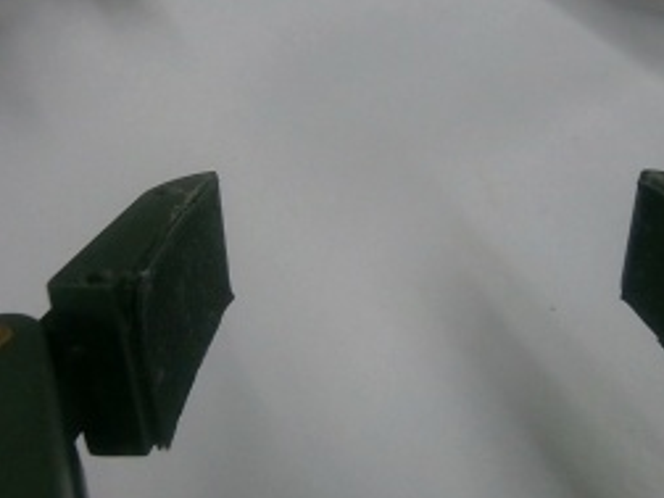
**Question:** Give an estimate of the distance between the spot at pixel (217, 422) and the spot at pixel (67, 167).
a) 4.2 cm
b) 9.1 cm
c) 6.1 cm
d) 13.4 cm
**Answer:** d)

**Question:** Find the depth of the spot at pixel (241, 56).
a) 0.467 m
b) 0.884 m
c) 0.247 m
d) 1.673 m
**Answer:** c)

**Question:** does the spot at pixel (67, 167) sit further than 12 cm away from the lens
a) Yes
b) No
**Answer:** a)

